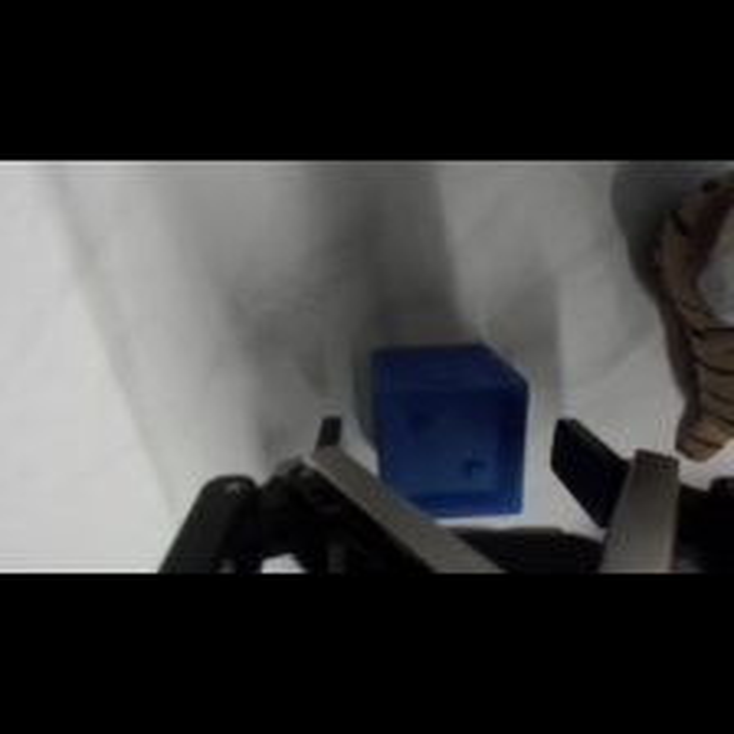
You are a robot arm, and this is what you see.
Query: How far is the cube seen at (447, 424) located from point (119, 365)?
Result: Roughly 15.4 centimeters
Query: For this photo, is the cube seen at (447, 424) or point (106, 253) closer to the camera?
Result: The cube seen at (447, 424)
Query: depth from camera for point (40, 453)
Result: Roughly 19.9 centimeters
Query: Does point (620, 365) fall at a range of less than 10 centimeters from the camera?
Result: No
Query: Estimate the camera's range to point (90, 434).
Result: Roughly 19.6 centimeters
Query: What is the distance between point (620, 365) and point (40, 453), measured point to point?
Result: Roughly 29.0 centimeters
